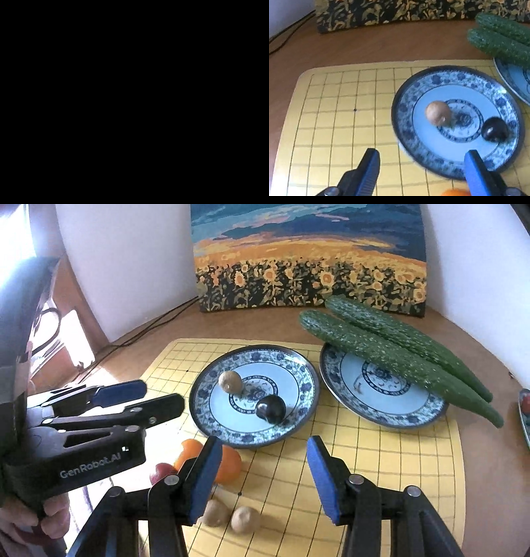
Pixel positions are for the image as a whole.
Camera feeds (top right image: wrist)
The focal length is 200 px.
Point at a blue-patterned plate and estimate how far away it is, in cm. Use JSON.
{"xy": [507, 104], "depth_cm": 22.8}
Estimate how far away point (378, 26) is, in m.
0.344
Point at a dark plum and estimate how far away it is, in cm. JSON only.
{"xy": [494, 129], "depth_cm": 18.7}
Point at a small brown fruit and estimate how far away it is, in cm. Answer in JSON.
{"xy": [437, 112], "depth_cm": 19.3}
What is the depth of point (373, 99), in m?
0.233
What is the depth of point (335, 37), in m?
0.319
